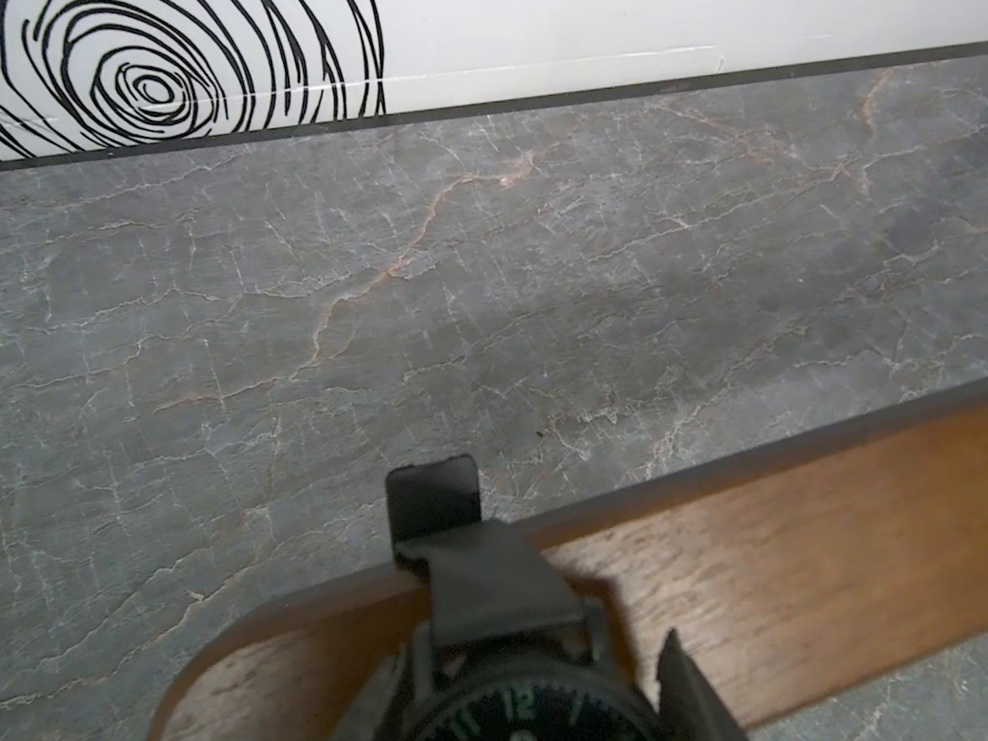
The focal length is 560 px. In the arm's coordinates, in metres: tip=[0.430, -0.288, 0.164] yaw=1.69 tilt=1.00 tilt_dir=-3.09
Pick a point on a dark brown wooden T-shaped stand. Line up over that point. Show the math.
Dark brown wooden T-shaped stand: at (842, 549)
Going straight down, the gripper lands at: (532, 678)
Offset right in the picture ≈ 0.064 m
Offset up in the picture ≈ 0.022 m
Picture right, in the arm's axes = (cos(yaw), sin(yaw)) = (cos(1.69), sin(1.69)) = (-0.119, 0.993)
Picture up, in the arm's axes = (-sin(yaw), cos(yaw)) = (-0.993, -0.119)
Move = offset right × picture right + offset up × picture up = 0.064 × (-0.119, 0.993) + 0.022 × (-0.993, -0.119) = (-0.029, 0.061) m
Goal = tip + move = (0.430, -0.288) + (-0.029, 0.061) = (0.401, -0.227) m
Length of the move = √((-0.029)² + 0.061²) = 0.068 m
Lined up before moving (within 0.02 m)? 0.068 ≥ 0.02, so no
